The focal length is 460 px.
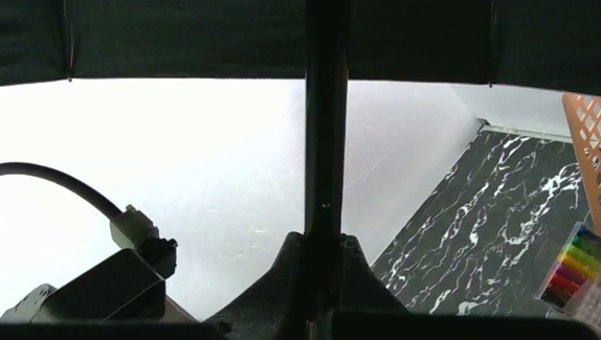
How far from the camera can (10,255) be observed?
72.7cm

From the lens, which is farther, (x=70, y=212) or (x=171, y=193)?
(x=171, y=193)

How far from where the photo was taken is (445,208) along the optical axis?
863 millimetres

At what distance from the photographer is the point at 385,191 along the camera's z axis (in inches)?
37.48

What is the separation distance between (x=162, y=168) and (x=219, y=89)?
0.542ft

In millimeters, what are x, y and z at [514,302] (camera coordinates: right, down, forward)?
(309, 192, 617)

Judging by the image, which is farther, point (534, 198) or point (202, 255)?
point (202, 255)

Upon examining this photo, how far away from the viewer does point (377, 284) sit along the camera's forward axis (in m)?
0.095

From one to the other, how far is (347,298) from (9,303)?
2.663 ft

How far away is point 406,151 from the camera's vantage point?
952 mm

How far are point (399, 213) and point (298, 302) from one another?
0.893 m

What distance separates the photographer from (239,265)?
0.872m

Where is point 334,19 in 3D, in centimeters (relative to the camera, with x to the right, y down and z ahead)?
(0.8, -3.4, 10.3)

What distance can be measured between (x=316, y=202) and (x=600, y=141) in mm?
484

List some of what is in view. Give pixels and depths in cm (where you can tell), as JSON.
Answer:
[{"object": "black underside", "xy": [584, 6]}, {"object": "shaft", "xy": [326, 90], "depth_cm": 10.7}]

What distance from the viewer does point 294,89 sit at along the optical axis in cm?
84.6

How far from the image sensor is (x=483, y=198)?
0.805 meters

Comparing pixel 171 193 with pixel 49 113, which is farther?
pixel 171 193
